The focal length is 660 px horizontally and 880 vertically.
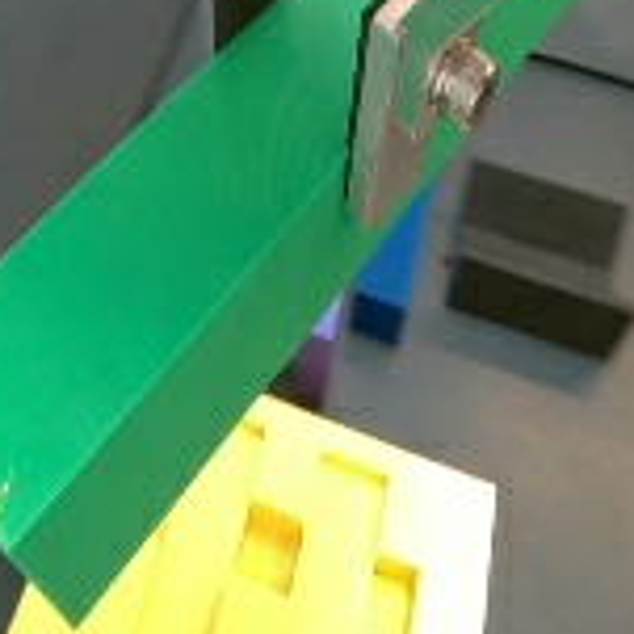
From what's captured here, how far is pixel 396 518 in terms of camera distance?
1.224ft

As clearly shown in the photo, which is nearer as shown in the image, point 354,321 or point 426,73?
point 426,73

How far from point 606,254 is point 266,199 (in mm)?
439

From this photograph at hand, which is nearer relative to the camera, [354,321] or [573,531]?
[573,531]

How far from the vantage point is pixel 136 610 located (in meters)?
0.340

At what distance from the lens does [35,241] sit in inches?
5.03

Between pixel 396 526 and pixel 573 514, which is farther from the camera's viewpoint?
pixel 573 514

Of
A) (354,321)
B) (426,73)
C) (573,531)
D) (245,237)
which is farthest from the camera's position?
(354,321)

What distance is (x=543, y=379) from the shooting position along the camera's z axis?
480mm

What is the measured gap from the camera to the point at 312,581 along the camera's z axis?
364mm

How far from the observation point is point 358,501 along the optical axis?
1.264 ft

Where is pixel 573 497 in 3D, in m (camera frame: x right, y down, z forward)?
(0.164, 0.086, 0.446)

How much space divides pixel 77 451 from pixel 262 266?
0.045m

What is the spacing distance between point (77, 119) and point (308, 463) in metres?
0.277

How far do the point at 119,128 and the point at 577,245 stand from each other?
1.208 ft

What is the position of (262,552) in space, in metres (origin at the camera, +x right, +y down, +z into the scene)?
(-0.032, 0.100, 0.383)

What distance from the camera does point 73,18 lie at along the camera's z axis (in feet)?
1.636

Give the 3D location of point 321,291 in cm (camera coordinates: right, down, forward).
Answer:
(0.1, -0.5, 16.2)

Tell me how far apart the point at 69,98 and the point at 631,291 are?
1.461 feet

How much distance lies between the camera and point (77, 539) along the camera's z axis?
0.120 m

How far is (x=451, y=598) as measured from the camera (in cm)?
35.8

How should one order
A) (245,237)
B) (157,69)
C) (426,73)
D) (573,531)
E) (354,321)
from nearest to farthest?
(426,73) < (245,237) < (573,531) < (354,321) < (157,69)

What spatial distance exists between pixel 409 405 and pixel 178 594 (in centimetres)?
18.6
